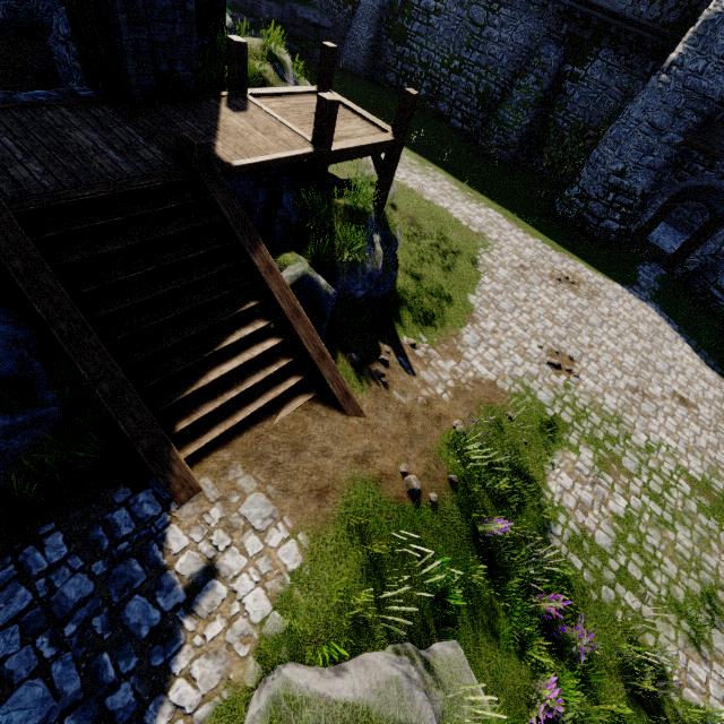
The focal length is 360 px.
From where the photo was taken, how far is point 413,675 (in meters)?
4.67

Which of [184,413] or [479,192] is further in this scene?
[479,192]

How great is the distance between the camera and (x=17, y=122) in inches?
232

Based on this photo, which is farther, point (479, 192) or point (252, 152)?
point (479, 192)

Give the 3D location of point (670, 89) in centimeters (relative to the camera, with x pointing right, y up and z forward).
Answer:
(1357, 1198, 1594)

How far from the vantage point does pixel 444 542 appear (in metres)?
6.66

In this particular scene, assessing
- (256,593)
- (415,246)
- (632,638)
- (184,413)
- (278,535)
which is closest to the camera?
(256,593)

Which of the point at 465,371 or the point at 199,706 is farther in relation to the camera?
the point at 465,371

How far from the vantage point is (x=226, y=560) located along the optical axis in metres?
4.73

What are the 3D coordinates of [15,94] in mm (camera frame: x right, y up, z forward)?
(-6226, 4804, 6500)

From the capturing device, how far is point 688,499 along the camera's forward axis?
9844 millimetres

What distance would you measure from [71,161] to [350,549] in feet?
24.1

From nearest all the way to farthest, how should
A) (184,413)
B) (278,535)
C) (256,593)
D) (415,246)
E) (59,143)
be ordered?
(256,593) < (278,535) < (184,413) < (59,143) < (415,246)

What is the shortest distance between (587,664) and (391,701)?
4698mm

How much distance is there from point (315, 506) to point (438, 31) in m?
30.7

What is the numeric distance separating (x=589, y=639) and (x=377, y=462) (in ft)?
17.2

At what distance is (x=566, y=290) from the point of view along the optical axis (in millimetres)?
15023

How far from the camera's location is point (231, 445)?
18.6 ft

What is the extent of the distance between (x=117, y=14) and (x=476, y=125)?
81.5 ft

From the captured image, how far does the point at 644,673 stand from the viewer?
22.7 feet

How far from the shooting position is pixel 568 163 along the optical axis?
22.6 meters

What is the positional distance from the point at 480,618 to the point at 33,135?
11111mm

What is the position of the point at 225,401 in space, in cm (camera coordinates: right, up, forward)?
(-216, -62, 573)
